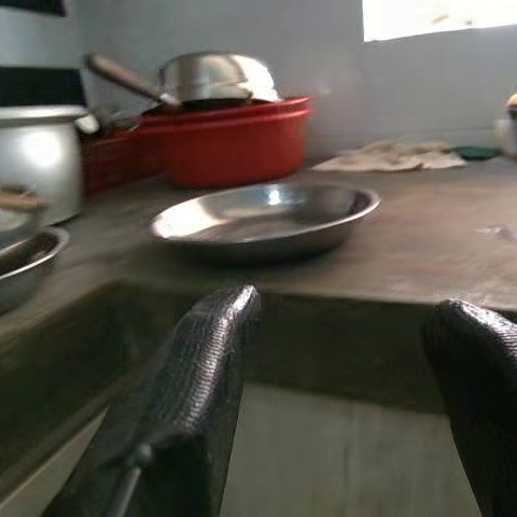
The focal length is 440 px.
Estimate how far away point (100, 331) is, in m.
0.306
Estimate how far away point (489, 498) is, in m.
0.070
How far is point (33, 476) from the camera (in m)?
0.266
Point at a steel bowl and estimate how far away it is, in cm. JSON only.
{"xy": [280, 221], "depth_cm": 40.6}
